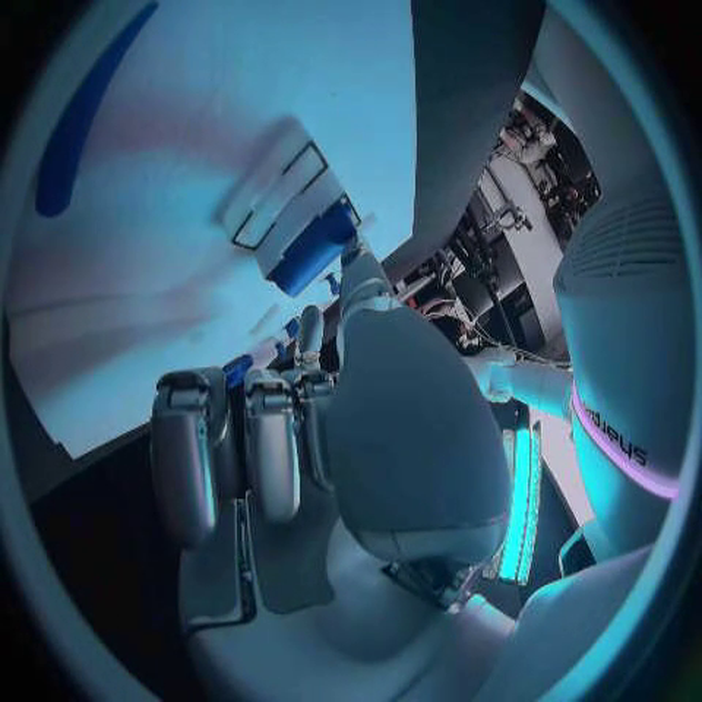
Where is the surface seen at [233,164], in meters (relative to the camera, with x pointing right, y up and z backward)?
(-0.049, 0.065, -0.062)

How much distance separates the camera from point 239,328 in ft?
0.631

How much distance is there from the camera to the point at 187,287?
0.329ft

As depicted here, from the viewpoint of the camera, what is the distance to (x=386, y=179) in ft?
0.438

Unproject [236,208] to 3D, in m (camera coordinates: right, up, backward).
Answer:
(-0.057, 0.058, -0.081)

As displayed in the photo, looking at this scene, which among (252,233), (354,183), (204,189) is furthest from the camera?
(354,183)

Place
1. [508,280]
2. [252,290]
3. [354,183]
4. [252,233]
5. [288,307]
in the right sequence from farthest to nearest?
[508,280], [288,307], [252,290], [354,183], [252,233]

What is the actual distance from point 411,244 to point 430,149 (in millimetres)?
241

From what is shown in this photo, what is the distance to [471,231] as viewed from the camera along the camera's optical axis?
0.545 m

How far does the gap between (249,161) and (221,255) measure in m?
0.054

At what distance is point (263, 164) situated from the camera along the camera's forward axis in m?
0.072

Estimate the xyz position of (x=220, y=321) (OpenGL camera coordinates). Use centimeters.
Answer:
(-11.6, 2.1, -15.7)

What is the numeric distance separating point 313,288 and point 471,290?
4.737ft

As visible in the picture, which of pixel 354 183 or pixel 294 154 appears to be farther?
pixel 354 183

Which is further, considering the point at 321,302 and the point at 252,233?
the point at 321,302

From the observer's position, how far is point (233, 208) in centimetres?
8.1

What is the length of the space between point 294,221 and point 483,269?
0.671m

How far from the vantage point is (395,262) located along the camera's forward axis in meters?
0.399

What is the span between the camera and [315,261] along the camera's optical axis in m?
0.117

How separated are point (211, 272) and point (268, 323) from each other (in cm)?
12.8

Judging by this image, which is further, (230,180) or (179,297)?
(179,297)

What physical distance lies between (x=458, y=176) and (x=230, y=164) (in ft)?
0.854

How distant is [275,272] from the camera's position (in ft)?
0.394
